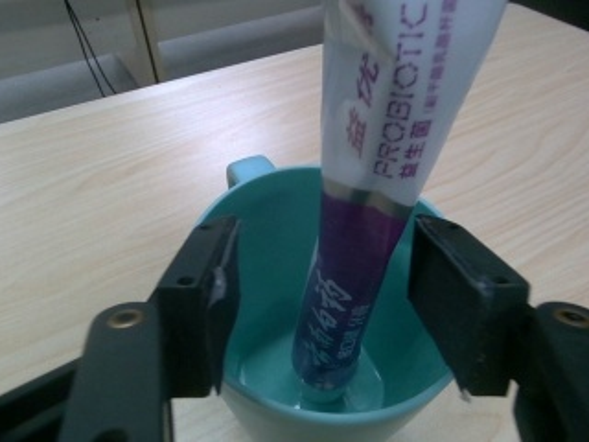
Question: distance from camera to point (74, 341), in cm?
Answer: about 20.3 cm

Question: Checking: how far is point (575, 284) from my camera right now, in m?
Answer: about 0.236 m

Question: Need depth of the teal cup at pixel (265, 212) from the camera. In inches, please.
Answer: about 5.8 in

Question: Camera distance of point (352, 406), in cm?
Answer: about 17.6 cm

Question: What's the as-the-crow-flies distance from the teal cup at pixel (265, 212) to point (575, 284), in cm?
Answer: about 20.1 cm

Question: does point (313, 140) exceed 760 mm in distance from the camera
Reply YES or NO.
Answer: NO

